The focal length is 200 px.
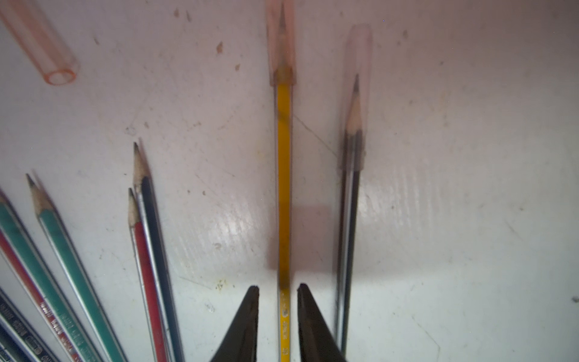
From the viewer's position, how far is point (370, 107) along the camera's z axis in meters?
0.083

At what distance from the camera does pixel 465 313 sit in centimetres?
10.6

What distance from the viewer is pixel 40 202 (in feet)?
0.367

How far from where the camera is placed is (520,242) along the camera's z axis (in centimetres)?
9.3

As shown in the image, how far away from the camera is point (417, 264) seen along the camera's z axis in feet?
0.332

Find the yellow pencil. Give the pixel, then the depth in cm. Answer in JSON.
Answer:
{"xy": [283, 188], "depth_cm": 9.5}

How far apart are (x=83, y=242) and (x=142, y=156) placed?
0.068m

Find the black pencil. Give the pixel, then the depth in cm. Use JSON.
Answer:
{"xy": [349, 220], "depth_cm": 9.7}

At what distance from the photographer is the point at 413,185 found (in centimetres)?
9.1

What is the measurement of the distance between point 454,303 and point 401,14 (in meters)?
0.129

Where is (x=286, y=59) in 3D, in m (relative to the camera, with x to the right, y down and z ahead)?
(0.003, -0.045, 0.081)

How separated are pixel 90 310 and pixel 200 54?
16.3cm

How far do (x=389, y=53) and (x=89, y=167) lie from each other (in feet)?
0.483

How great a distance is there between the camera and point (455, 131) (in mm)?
83

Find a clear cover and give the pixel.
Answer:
[357,57]

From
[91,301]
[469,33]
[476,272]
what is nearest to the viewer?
[469,33]

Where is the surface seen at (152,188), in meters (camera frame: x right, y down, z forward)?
(-0.065, 0.003, 0.104)

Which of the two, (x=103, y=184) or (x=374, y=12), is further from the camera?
(x=103, y=184)

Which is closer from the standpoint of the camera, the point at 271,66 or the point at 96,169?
the point at 271,66

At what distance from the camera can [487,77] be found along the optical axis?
0.077 m
